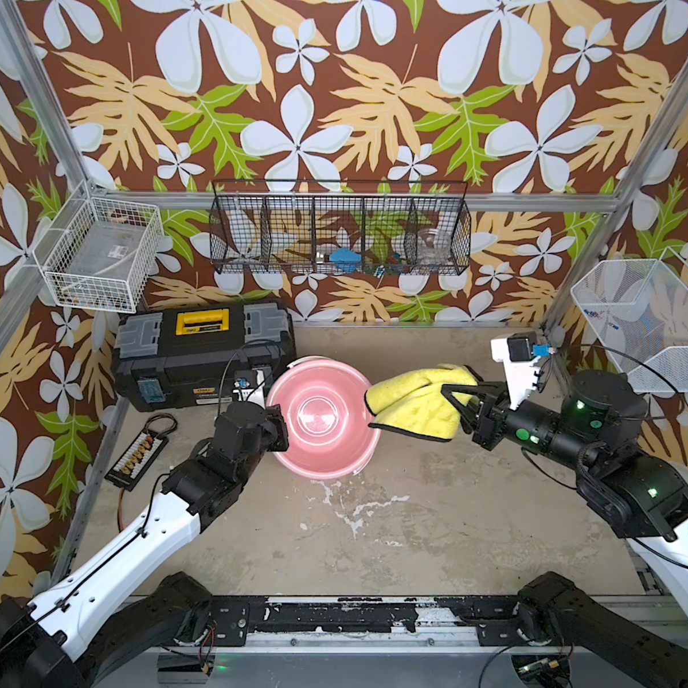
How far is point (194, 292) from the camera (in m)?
1.181
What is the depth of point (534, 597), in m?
0.662
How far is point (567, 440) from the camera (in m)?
0.490
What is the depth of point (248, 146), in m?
0.872
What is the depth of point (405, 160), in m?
0.893
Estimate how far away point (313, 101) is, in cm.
80.7
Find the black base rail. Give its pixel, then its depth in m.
(498, 620), 0.759 m
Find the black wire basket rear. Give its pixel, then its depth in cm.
(315, 226), 98.7 cm
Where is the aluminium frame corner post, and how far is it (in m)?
(669, 120), 0.812 m
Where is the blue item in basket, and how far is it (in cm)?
(345, 259), 96.2 cm
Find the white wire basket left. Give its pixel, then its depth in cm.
(100, 253), 87.0 cm
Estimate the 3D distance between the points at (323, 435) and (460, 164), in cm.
65.8
